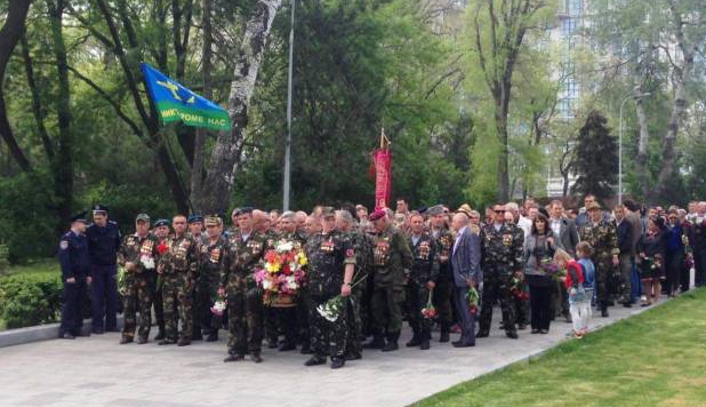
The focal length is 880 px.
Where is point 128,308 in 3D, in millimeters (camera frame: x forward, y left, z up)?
(12583, 3193, -1487)

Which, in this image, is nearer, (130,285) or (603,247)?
(130,285)

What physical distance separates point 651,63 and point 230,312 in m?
38.5

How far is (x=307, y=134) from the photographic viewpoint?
24847 mm

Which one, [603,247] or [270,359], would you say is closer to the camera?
[270,359]

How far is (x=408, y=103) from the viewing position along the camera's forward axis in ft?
111

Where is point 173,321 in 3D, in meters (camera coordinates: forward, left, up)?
(12.24, 2.49, -1.64)

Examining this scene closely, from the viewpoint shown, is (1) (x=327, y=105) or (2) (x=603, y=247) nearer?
(2) (x=603, y=247)

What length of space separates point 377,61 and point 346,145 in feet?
11.7

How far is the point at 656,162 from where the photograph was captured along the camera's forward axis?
5885 centimetres

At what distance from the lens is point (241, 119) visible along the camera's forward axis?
785 inches

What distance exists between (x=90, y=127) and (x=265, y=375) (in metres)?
20.3

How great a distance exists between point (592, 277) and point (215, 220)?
529 centimetres

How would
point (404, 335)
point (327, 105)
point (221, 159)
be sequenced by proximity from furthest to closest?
point (327, 105) > point (221, 159) > point (404, 335)

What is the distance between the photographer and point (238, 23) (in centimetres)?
2190

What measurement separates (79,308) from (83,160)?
15.9 metres

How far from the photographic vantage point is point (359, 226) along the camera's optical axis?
36.9 ft

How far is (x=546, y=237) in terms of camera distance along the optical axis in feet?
41.4

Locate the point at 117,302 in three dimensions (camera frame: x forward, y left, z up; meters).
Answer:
(13.81, 3.68, -1.54)

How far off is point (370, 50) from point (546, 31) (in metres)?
20.0

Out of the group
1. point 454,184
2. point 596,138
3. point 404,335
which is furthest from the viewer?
point 596,138

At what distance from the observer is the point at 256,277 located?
10.6 m

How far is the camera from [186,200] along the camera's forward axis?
90.3 ft
